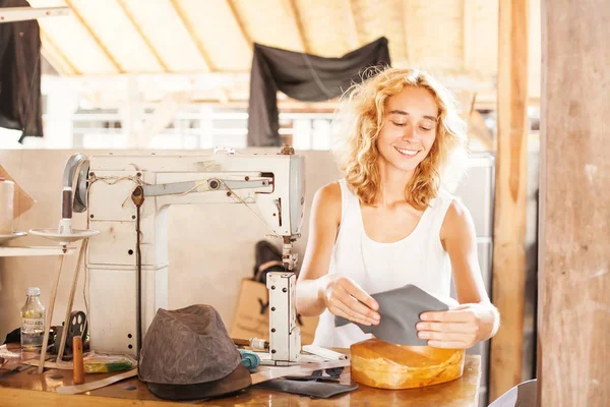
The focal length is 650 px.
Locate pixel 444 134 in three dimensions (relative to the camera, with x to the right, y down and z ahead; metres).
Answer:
(0.46, -0.23, 2.17)

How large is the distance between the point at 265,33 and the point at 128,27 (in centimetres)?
79

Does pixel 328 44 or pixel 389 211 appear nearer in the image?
pixel 389 211

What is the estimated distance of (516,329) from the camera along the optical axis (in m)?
3.33

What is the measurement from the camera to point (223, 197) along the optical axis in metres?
1.71

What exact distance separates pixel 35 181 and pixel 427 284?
2.59 meters

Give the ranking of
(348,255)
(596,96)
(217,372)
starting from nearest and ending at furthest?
1. (596,96)
2. (217,372)
3. (348,255)

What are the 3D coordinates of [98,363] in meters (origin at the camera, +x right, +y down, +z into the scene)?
(-0.52, 0.40, 1.63)

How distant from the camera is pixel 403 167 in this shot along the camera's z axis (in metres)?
2.13

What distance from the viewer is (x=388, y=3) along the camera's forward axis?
3461 millimetres

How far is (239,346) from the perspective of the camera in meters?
1.87

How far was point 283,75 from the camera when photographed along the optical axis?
3.62m

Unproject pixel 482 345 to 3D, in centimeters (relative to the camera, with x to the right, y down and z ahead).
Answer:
(88, 71, 326)

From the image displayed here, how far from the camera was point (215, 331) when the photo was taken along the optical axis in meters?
1.51

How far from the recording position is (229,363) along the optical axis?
1512 mm

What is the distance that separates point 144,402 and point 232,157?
0.65 meters

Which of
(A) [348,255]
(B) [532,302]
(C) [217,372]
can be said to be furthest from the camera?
(B) [532,302]

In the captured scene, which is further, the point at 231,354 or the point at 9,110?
the point at 9,110

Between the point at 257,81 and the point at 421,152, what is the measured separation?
5.73 ft

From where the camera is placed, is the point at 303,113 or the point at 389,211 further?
the point at 303,113

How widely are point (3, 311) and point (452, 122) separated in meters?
2.98

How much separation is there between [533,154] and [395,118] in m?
1.53

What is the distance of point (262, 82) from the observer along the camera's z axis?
365 centimetres
